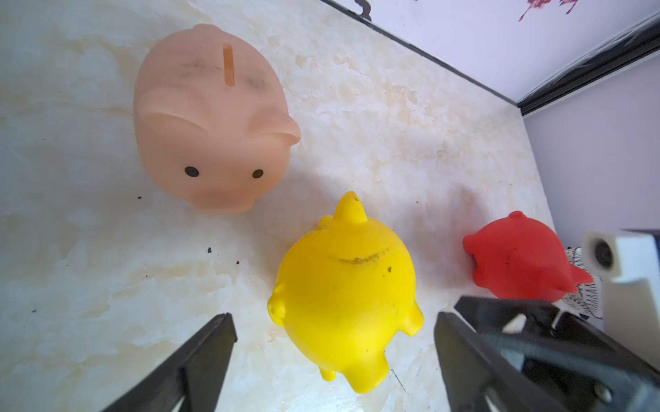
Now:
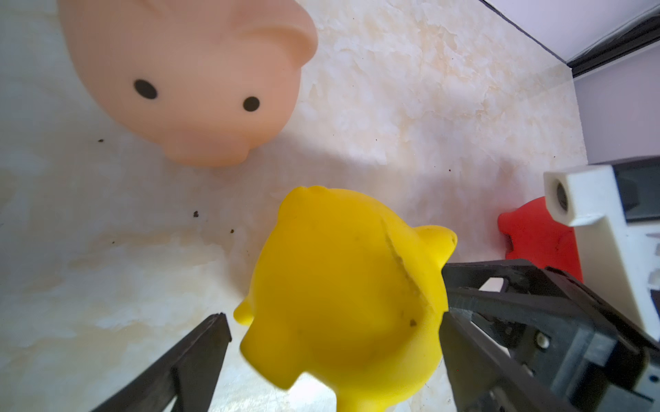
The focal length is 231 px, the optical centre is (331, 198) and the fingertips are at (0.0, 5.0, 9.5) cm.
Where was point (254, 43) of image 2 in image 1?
[259, 139]
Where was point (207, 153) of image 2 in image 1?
[224, 207]
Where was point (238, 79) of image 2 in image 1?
[250, 160]
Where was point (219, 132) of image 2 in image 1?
[233, 192]
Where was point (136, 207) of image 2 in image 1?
[164, 247]
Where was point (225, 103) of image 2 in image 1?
[241, 175]
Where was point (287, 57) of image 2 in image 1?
[281, 142]
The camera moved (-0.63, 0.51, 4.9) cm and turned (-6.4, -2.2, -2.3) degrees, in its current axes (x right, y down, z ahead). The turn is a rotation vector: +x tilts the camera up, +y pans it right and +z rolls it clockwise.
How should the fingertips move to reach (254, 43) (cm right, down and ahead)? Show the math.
In image 1: (259, 139)
Lens distortion: small
Without the rotation = (259, 139) rotated by (6.4, 2.2, 2.3) degrees = (269, 109)
Shift in y = 109 − 43 = 66 px
Pixels from centre = 109 − 198 = -89 px
Depth = (focal length × move down − pixels from centre × move ahead) ÷ shift = (231 × 0.51 − (-89) × 4.9) ÷ 66 = (117.81 − (-436.1)) ÷ 66 = 553.91 ÷ 66 = 8.4 cm
Right of the camera ≈ -2.8 cm
Down from the camera ≈ -5.3 cm
Offset = (right, down, depth) − fingertips = (-2.8, -5.3, 8.4) − (0.0, 5.0, 9.5) = (-2.8, -10.3, -1.1) cm
Would closing now pinch that exact spot? no
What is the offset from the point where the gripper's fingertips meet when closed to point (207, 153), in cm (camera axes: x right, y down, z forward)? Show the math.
In image 1: (224, 207)
Lens distortion: small
Without the rotation = (224, 207) rotated by (6.4, 2.2, 2.3) degrees = (235, 177)
Shift in x = 235 − 207 = 28 px
Pixels from centre = 235 − 331 = -96 px
Depth = (focal length × move right − pixels from centre × move ahead) ÷ shift = (231 × (-0.63) − (-96) × 4.9) ÷ 28 = (-145.53 − (-470.4)) ÷ 28 = 324.87 ÷ 28 = 11.6 cm
Right of the camera ≈ -6.3 cm
Down from the camera ≈ -2.1 cm
Offset = (right, down, depth) − fingertips = (-6.3, -2.1, 11.6) − (0.0, 5.0, 9.5) = (-6.3, -7.1, 2.1) cm
Would closing now pinch that exact spot? no
